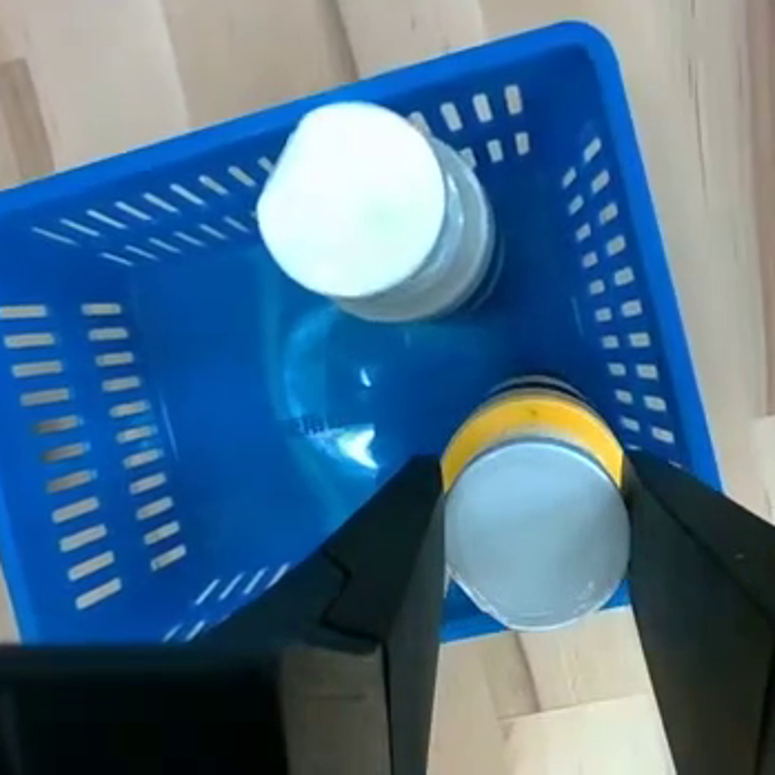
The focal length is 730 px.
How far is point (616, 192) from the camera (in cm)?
14.3
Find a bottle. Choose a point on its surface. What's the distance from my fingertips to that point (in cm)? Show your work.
Where the fingertips would meet: at (549, 492), depth: about 10.9 cm
Bottle: at (376, 212), depth: about 9.8 cm
Ahead = object depth - fingertip depth = 9.8 - 10.9 = -1.1 cm
Right of the fingertips: about -2.4 cm
Down from the fingertips: about -4.0 cm
Distance = sqrt(ahead^2 + right^2 + down^2) = sqrt((-1.1)^2 + (-2.4)^2 + (-4.0)^2) = 4.8 cm
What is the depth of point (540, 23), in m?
0.19
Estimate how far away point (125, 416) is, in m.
0.19
